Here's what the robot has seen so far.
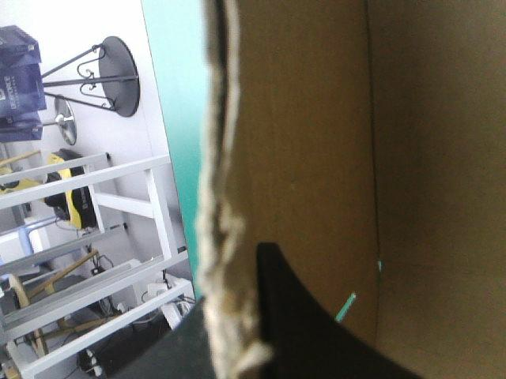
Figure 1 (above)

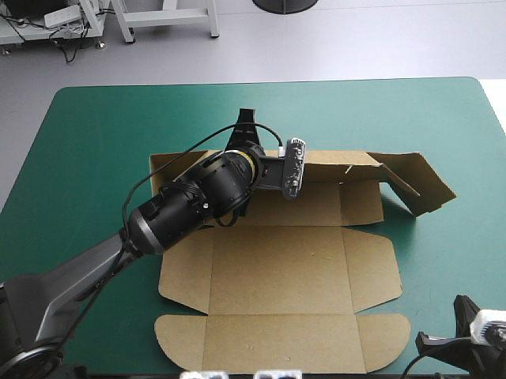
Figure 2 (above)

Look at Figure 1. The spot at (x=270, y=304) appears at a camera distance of 0.08 m.
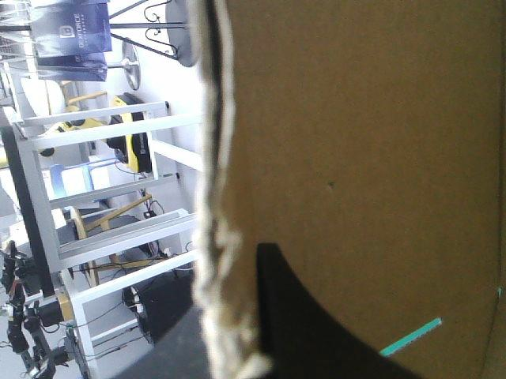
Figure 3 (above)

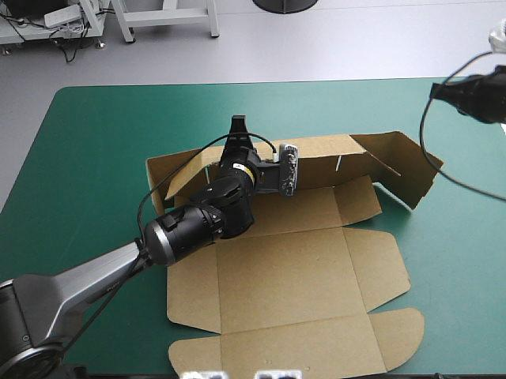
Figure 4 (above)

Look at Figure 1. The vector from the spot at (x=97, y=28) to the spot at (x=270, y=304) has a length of 2.83 m.
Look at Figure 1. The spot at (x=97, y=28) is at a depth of 2.55 m.
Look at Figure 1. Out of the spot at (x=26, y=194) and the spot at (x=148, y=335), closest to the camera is the spot at (x=26, y=194).
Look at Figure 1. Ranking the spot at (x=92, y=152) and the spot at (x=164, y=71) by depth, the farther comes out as the spot at (x=92, y=152).
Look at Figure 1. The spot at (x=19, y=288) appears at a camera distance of 3.20 m.
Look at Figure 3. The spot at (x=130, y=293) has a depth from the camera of 2.45 m.
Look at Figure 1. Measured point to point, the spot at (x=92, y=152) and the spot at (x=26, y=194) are 1.62 m apart.
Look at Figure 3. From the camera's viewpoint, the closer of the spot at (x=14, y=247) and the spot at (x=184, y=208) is the spot at (x=14, y=247).
